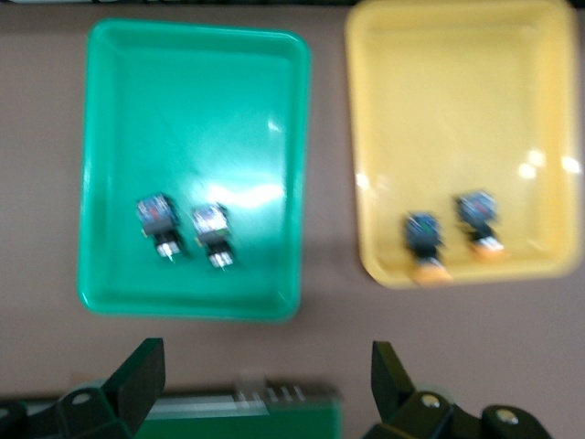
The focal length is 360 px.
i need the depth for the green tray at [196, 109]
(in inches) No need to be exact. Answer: I'd estimate 17 inches.
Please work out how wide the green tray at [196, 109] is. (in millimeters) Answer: It measures about 250 millimeters.
